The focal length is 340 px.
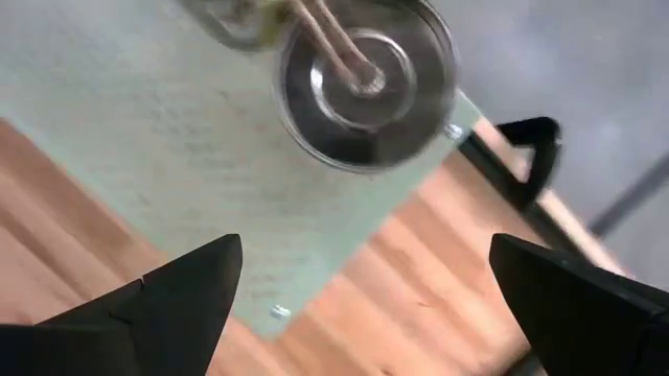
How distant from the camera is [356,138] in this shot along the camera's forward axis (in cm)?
15.8

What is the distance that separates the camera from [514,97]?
1195 millimetres

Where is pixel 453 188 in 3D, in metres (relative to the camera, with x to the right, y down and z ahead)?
(0.131, 0.002, 0.376)

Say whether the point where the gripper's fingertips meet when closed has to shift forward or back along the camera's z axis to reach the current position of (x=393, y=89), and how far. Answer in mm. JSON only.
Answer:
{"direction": "forward", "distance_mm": 43}

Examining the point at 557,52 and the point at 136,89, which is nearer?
the point at 136,89

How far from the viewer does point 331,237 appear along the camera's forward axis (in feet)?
0.78

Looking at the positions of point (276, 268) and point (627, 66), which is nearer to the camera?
point (276, 268)

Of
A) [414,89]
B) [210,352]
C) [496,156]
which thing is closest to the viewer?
[210,352]

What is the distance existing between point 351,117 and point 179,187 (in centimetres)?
14.1

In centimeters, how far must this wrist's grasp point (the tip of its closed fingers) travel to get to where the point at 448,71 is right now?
8.7

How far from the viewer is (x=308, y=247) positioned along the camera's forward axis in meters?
0.24

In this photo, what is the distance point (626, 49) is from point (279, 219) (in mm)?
1502

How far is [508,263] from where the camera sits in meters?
0.10

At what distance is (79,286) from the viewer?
37.8cm

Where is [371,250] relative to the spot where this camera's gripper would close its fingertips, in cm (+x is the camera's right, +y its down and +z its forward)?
(3.2, 5.1, 27.0)

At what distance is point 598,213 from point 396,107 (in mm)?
1416

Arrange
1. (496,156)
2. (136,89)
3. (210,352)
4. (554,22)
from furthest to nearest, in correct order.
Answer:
(554,22) > (496,156) > (136,89) > (210,352)

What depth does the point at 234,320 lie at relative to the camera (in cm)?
38.3

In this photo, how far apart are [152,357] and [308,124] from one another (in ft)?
0.37

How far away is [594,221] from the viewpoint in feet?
4.01

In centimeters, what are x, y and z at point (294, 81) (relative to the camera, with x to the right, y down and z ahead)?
(-1.7, -4.6, 15.2)

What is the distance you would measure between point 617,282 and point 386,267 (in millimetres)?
316

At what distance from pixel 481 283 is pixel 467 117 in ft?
0.75

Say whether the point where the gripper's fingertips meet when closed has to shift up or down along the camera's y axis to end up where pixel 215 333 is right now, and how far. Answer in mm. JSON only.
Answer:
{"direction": "down", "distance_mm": 20}

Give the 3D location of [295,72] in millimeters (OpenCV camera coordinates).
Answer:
(-16, -50, 151)

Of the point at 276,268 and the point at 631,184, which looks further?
the point at 631,184

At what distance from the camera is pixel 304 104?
0.15 meters
